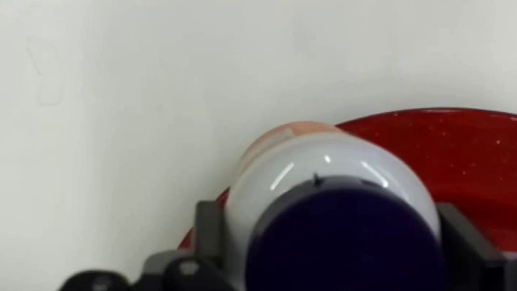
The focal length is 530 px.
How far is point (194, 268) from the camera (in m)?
0.120
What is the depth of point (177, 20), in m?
0.267
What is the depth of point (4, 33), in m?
0.280
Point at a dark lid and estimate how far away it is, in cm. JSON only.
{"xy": [343, 270], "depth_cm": 14.0}
